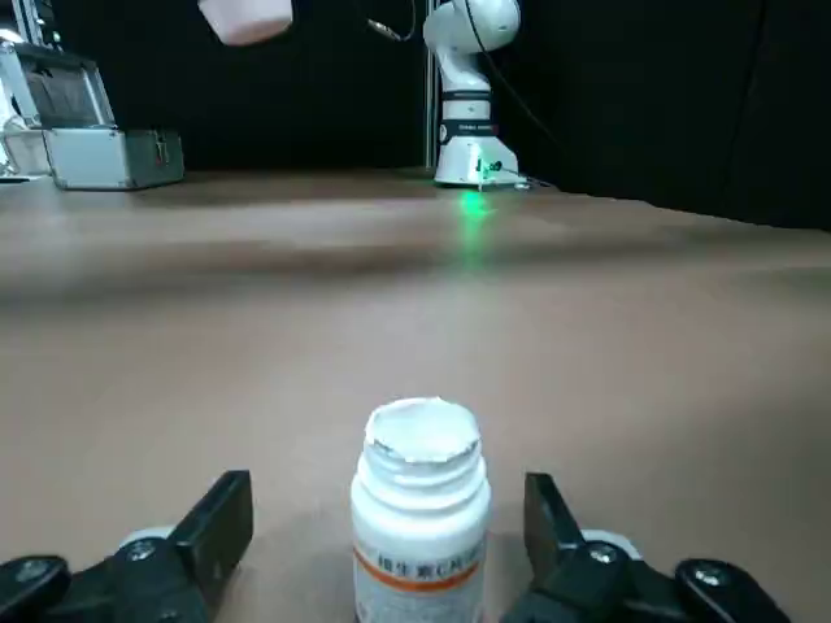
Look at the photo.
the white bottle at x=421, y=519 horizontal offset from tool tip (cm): right 1.0
